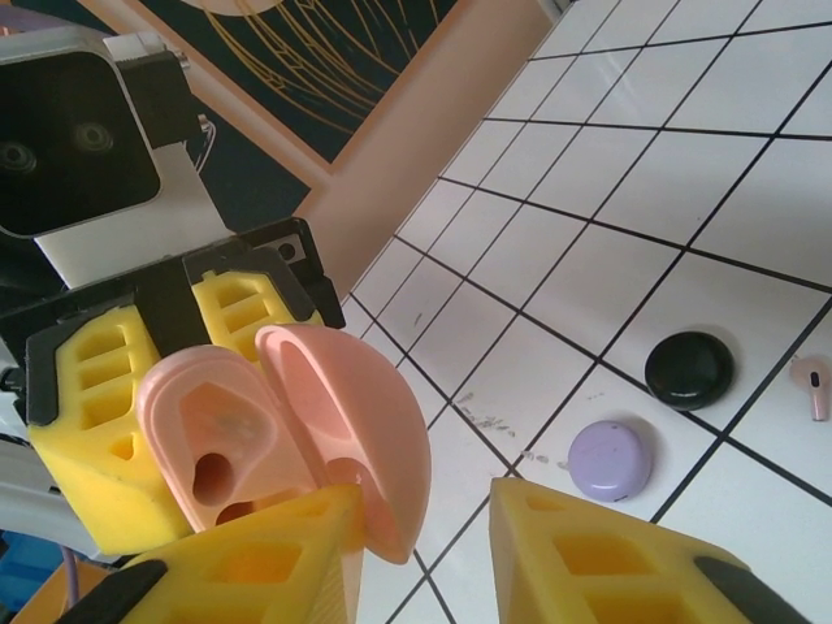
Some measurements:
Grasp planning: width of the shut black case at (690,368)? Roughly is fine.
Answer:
~5 centimeters
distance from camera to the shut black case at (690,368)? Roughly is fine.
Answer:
~30 centimeters
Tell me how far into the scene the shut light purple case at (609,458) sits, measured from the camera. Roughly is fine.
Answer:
~30 centimeters
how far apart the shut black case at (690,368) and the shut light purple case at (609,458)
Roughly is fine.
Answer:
~7 centimeters
